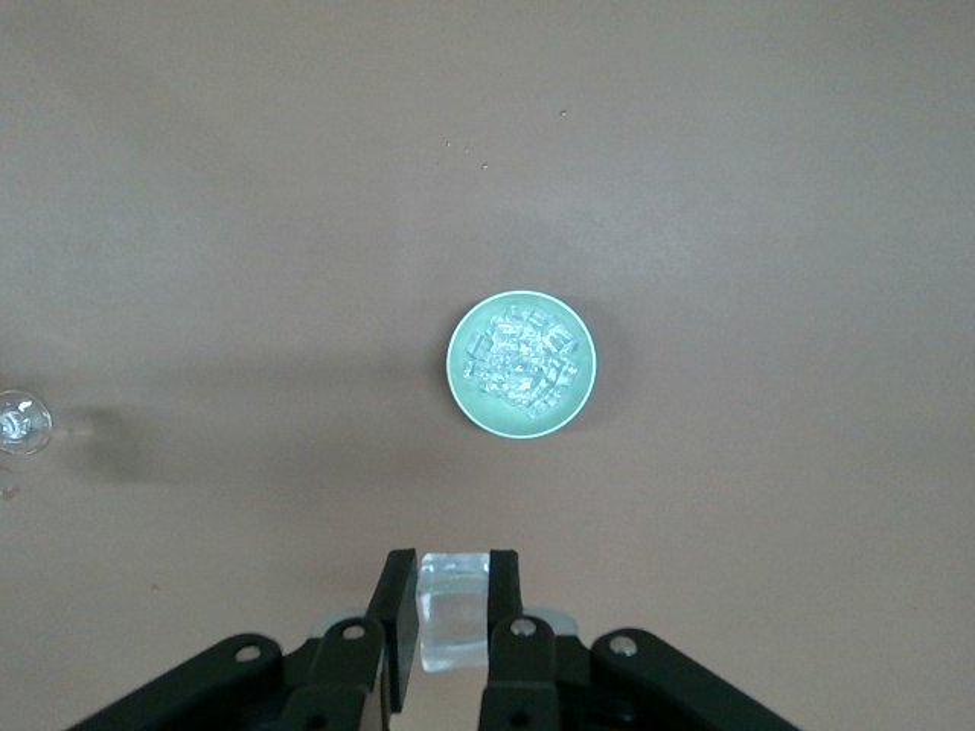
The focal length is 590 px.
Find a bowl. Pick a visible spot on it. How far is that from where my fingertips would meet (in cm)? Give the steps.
Where the fingertips would meet: at (452, 582), depth ≈ 16.4 cm
Bowl: at (523, 367), depth ≈ 56.1 cm
Forward = object depth - fingertip depth = 56.1 - 16.4 = 39.7 cm
Right of the fingertips ≈ 4.1 cm
Down from the fingertips ≈ -6.0 cm
Total distance = sqrt(forward^2 + right^2 + down^2) = sqrt(39.7^2 + 4.1^2 + (-6.0)^2) = 40.4 cm
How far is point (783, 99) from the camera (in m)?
0.542
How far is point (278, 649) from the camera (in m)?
0.110
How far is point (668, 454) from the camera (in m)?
0.592
